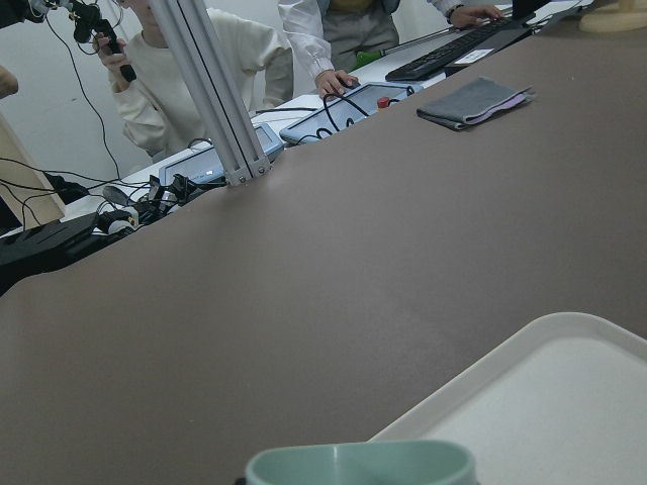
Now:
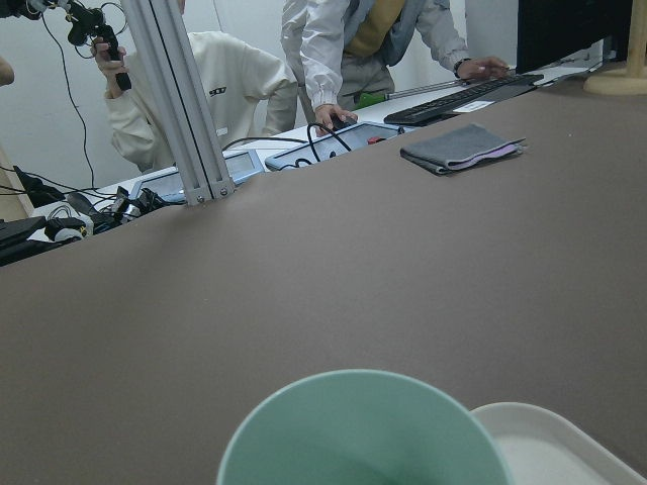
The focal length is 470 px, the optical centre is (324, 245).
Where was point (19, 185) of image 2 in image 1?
[49, 184]
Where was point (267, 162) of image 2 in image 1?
[282, 134]
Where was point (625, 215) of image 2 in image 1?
[631, 150]
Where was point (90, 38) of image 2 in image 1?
[92, 34]
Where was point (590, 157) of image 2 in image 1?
[594, 98]
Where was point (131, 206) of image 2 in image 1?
[167, 192]
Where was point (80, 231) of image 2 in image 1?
[129, 222]
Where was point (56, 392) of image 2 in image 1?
[177, 355]
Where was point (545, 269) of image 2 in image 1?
[567, 205]
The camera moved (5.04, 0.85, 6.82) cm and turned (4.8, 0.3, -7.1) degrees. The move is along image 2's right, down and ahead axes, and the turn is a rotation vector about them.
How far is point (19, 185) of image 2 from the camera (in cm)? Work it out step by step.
In image 1: (49, 184)
Lens distortion: small
Corrected for the turn = (49, 184) rotated by (-4.8, -0.3, 7.1) degrees = (56, 190)
Disparity in x = 56 − 19 = 37 px
Pixels from centre = 56 − 324 = -268 px
Depth = (focal length × move right − pixels from centre × move ahead) / disparity = (470 × 5.04 − (-268) × 6.82) / 37 = (2368.8 − (-1827.76)) / 37 = 4196.56 / 37 = 113.4 cm
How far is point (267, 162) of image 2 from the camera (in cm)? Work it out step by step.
In image 1: (282, 134)
Lens distortion: small
Corrected for the turn = (282, 134) rotated by (-4.8, -0.3, 7.1) degrees = (292, 170)
Disparity in x = 292 − 267 = 25 px
Pixels from centre = 292 − 324 = -32 px
Depth = (focal length × move right − pixels from centre × move ahead) / disparity = (470 × 5.04 − (-32) × 6.82) / 25 = (2368.8 − (-218.24)) / 25 = 2587.04 / 25 = 103.5 cm
